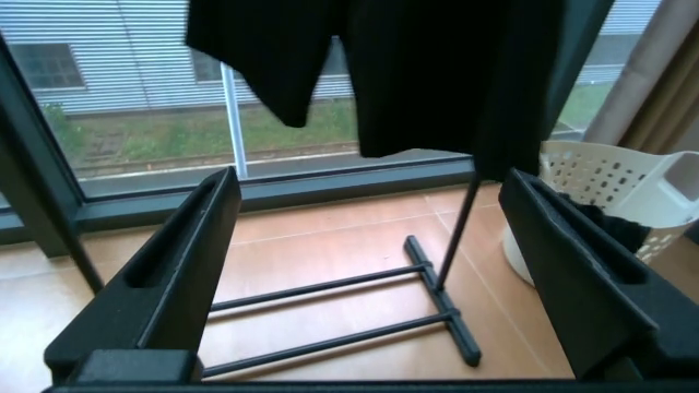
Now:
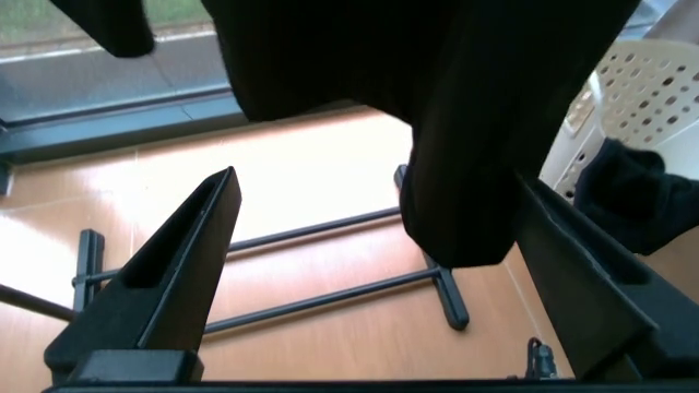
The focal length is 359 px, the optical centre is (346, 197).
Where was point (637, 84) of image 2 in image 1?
[577, 173]
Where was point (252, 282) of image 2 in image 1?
[291, 325]
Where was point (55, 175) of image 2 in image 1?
[116, 241]
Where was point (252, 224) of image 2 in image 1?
[289, 280]
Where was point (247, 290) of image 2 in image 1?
[286, 332]
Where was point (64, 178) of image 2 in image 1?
[126, 243]
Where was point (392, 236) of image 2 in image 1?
[408, 291]
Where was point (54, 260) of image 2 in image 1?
hidden
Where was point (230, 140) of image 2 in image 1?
[268, 217]
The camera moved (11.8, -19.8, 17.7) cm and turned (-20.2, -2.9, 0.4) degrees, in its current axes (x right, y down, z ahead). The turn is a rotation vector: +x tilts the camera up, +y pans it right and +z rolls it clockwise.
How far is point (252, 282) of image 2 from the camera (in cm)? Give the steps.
In image 1: (291, 325)
Lens distortion: small
With the camera's turn undone = (291, 325) rotated by (20.2, 2.9, -0.4) degrees = (313, 193)
Shift in y = 193 - 282 = -89 px
Pixels from centre = 193 - 197 = -4 px
Depth = (focal length · move down - pixels from centre · move ahead) / shift = (359 · (-19.8) - (-4) · 17.7) / (-89) = (-7108.2 - (-70.8)) / (-89) = -7037.4 / (-89) = 79.1 cm
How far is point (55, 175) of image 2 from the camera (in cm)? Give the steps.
In image 1: (116, 241)
Lens distortion: small
With the camera's turn undone = (116, 241) rotated by (20.2, 2.9, -0.4) degrees = (137, 115)
Shift in x = 137 - 55 = 82 px
Pixels from centre = 137 - 346 = -209 px
Depth = (focal length · move right - pixels from centre · move ahead) / shift = (359 · 11.8 - (-209) · 17.7) / 82 = (4236.2 - (-3699.3)) / 82 = 7935.5 / 82 = 96.8 cm
